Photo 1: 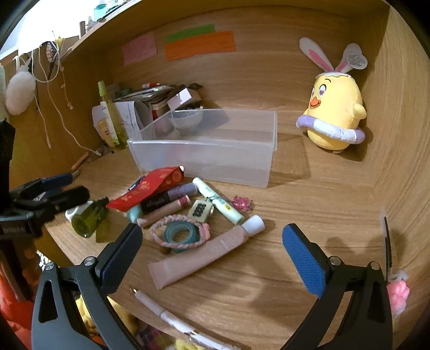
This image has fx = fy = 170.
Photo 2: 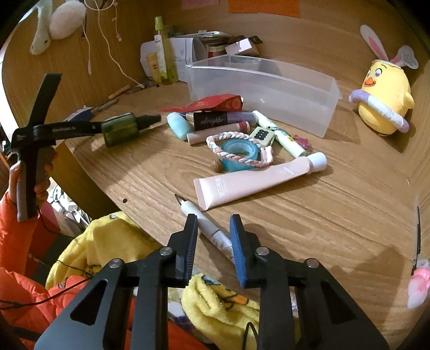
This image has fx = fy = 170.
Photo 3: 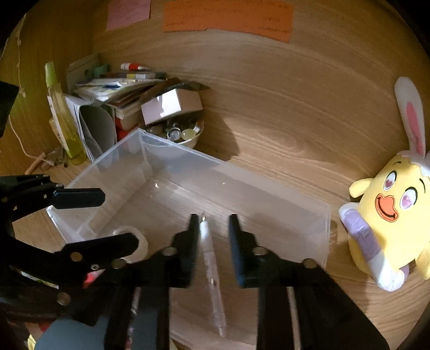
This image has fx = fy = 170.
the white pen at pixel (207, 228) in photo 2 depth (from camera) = 12.6 centimetres
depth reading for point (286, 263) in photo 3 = 7.3 centimetres
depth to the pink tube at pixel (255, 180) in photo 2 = 14.8 centimetres
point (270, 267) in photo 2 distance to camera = 6.3 centimetres
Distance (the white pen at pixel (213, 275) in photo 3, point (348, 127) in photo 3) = 27.1 centimetres
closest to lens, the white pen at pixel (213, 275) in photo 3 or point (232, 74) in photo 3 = the white pen at pixel (213, 275) in photo 3
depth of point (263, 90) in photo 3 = 20.8 centimetres
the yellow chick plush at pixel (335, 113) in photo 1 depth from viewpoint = 22.9 centimetres
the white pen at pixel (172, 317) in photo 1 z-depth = 11.9 centimetres
